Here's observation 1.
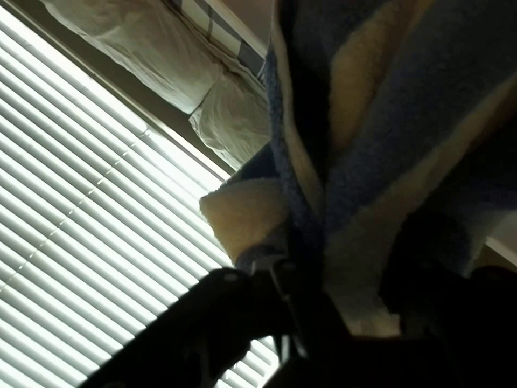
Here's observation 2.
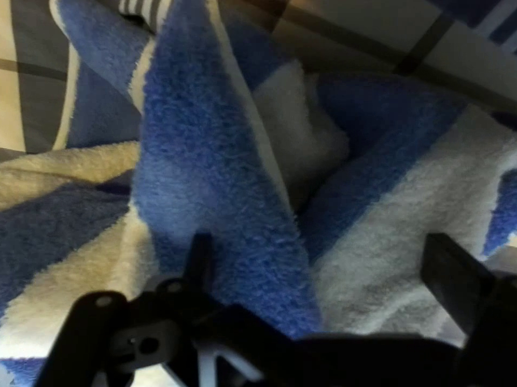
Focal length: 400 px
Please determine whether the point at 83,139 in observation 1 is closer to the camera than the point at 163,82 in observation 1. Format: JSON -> {"result": false}
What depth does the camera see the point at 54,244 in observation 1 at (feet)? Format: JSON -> {"result_ft": 4.2}
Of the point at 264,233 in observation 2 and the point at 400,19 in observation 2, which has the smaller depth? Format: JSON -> {"result": "point at 264,233 in observation 2"}
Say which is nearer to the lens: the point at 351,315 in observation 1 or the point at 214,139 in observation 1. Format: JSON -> {"result": "point at 351,315 in observation 1"}
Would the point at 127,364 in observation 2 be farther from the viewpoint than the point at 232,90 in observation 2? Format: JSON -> {"result": false}
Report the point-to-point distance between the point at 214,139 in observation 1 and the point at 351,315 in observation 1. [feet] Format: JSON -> {"result_ft": 3.6}
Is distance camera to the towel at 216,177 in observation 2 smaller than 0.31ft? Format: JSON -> {"result": false}
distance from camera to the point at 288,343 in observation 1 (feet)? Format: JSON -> {"result_ft": 0.3}
